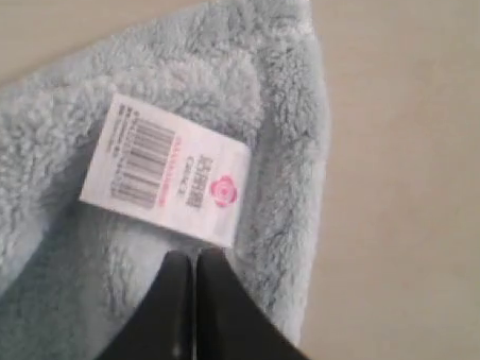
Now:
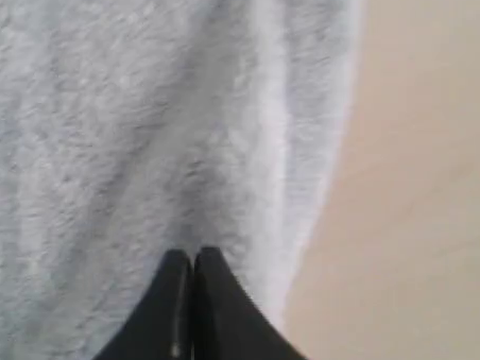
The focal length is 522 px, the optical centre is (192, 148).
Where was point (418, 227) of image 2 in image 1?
out of view
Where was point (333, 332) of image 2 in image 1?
out of view
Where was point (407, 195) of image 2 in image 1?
out of view
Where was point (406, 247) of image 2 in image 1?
out of view
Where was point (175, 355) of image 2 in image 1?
on the gripper
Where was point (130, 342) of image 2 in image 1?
on the gripper
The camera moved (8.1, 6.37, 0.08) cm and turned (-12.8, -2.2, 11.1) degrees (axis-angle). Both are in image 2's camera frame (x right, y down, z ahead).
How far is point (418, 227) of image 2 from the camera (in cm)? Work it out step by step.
In image 1: out of view, so can't triangulate
Depth by eye ≈ 15.3 cm
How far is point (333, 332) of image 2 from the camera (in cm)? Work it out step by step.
In image 1: out of view, so can't triangulate
Depth by eye ≈ 15.9 cm
